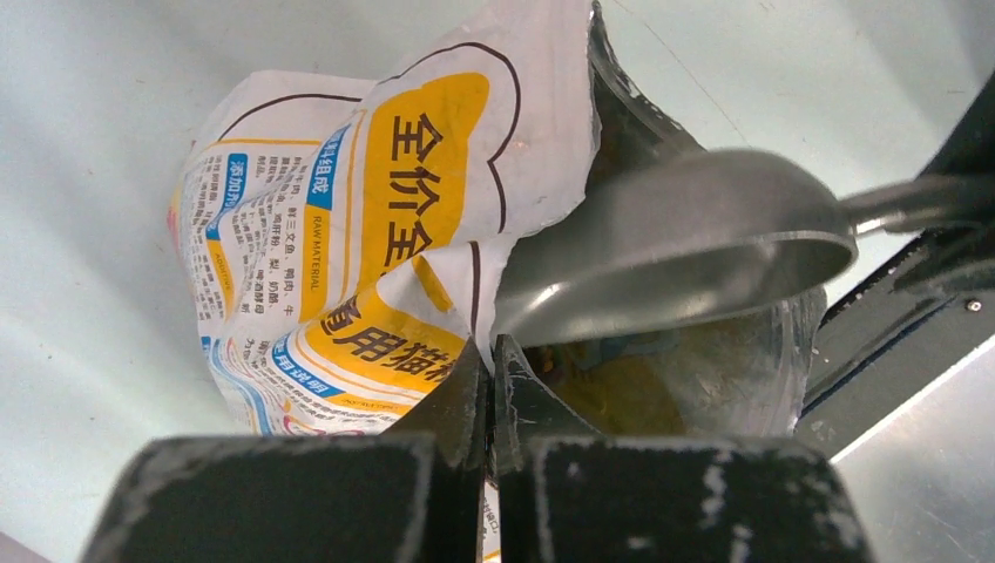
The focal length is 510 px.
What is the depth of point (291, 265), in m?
0.18
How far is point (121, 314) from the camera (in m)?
0.39
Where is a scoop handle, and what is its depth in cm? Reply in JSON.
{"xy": [927, 202], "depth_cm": 13.9}
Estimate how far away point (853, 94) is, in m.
0.38
